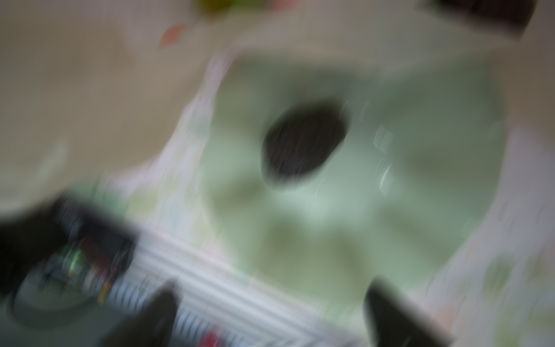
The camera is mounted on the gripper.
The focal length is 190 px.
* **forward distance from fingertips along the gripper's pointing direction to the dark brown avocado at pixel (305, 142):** 8.9 centimeters
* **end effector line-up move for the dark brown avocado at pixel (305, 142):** 2.8 centimeters to the right; 4.5 centimeters up
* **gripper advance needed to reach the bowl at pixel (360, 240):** 9.6 centimeters
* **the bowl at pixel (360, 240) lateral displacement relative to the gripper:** 9.6 centimeters to the right
